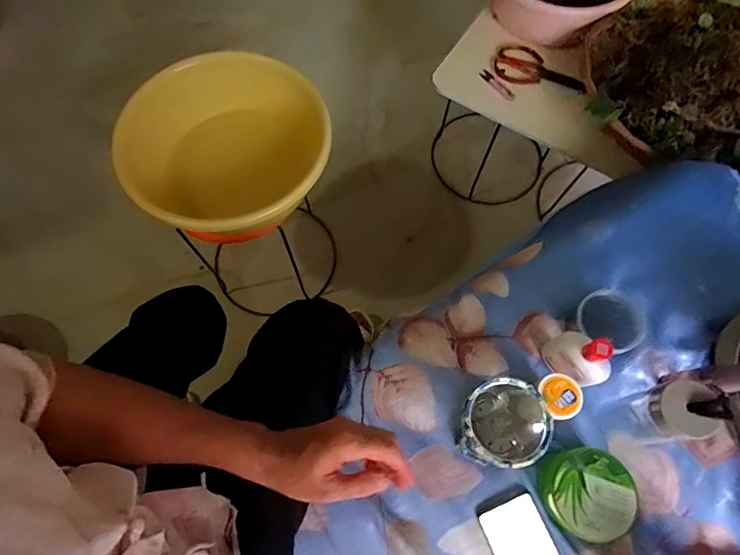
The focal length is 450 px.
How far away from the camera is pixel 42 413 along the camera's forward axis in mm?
360

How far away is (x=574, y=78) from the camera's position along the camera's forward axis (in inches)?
36.29

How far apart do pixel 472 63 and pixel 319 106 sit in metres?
0.363

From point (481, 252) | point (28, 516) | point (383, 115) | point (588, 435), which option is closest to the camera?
point (28, 516)

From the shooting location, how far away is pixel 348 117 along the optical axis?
1.494m

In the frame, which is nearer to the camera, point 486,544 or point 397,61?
point 486,544

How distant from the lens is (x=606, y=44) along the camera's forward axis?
0.873 meters

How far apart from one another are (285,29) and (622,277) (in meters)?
1.439

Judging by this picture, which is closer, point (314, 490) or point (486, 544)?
point (314, 490)

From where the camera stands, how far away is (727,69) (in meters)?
0.818

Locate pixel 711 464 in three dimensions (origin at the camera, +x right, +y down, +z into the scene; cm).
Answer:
(42.2, 23.1, 55.8)

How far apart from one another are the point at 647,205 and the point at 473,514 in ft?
1.724

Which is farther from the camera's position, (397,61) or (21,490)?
(397,61)

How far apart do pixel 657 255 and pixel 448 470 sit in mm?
437

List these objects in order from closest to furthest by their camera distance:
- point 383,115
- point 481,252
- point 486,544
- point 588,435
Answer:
1. point 486,544
2. point 588,435
3. point 481,252
4. point 383,115

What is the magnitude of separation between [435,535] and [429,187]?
0.973 metres

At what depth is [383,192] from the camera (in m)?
1.353

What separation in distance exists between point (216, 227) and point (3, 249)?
1.213 meters

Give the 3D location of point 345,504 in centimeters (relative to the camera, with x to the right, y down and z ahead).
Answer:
(-3.2, 29.2, 58.1)

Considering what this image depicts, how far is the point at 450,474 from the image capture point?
1.918ft

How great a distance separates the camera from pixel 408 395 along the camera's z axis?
0.628 metres

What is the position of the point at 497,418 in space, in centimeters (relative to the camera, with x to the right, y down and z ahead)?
(16.3, 18.1, 57.8)

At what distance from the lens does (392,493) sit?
1.893ft
